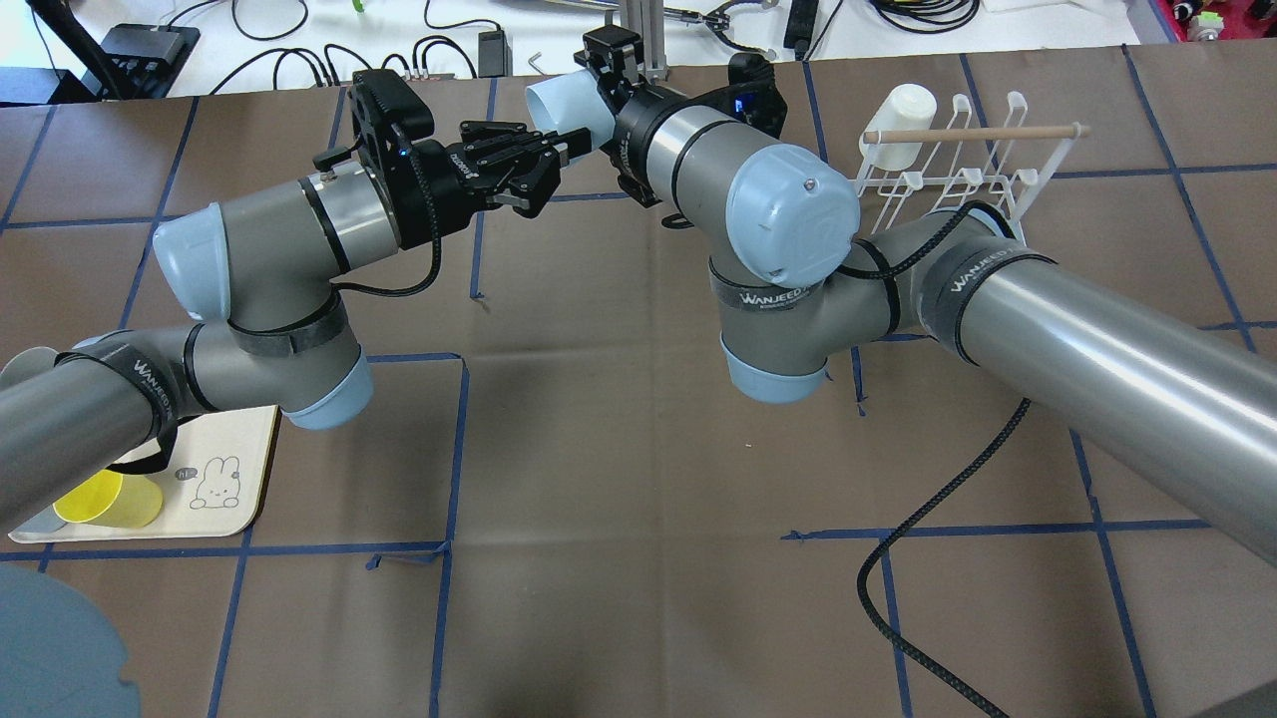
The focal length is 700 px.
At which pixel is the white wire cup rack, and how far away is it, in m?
(1019, 148), 0.983 m
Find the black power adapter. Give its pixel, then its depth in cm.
(495, 55), 120.1 cm
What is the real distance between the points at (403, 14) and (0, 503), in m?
1.147
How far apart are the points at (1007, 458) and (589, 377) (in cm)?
49.9
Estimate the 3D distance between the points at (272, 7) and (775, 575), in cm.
134.2
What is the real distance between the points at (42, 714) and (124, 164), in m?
1.121
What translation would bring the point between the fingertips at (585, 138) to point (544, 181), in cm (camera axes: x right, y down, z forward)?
-2.8, 5.3, -5.6
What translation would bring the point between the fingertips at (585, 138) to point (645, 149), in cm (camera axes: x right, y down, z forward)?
5.3, 4.0, -9.9
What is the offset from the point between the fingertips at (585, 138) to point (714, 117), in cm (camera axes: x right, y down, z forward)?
9.9, 3.0, -13.9
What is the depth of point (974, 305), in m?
0.430
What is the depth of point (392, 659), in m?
0.746
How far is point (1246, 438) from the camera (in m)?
0.286
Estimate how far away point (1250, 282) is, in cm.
87.8
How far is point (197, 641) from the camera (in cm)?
76.8
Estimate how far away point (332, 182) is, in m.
0.504
